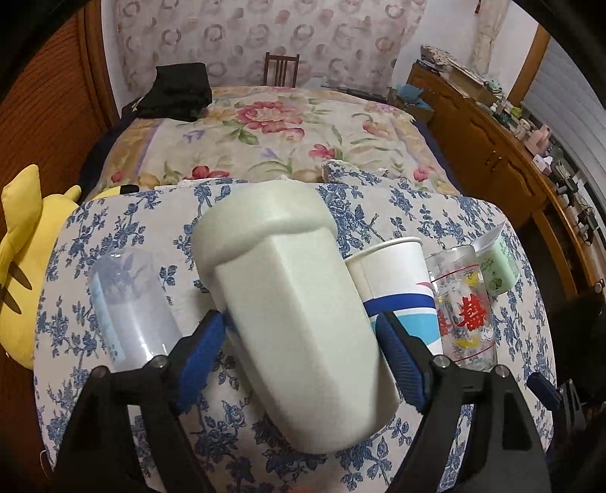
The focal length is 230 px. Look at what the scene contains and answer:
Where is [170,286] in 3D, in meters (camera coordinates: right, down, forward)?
(-0.105, 0.027, 0.163)

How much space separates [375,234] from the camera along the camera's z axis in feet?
0.719

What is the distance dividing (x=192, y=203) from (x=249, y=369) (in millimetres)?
169

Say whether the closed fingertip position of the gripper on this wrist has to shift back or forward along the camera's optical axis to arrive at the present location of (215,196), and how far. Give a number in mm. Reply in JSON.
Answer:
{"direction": "forward", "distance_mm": 82}

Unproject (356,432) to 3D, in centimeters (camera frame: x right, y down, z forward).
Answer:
(2.3, 7.7, 7.6)

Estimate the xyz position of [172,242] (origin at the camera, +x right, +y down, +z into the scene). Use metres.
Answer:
(-0.114, -0.009, 0.182)

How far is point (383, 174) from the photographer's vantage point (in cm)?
69.6

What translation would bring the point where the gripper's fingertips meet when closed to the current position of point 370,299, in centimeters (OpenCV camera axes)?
(4.0, -0.7, 0.1)

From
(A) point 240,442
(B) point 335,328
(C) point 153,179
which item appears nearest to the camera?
(B) point 335,328

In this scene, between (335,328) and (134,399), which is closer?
(134,399)

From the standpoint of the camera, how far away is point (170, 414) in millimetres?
45

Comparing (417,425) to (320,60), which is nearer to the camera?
(417,425)

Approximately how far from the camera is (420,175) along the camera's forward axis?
0.739 metres

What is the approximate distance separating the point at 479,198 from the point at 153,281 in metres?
1.518

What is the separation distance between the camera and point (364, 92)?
1.526 metres

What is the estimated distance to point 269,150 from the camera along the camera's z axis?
0.678 metres

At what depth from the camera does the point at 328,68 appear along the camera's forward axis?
53.50 inches

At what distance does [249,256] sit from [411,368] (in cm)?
7.7

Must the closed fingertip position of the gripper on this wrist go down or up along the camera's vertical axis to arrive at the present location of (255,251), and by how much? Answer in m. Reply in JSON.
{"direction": "up", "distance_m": 0.035}

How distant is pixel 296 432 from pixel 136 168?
2.402ft

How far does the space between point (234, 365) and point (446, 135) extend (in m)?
1.746

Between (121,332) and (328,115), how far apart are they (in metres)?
1.005

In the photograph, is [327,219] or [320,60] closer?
[327,219]

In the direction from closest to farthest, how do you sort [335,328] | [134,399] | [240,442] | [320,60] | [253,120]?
[134,399], [335,328], [240,442], [253,120], [320,60]

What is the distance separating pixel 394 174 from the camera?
70.8 centimetres

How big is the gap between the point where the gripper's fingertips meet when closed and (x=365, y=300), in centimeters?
3.8

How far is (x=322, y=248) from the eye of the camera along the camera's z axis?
0.105 m
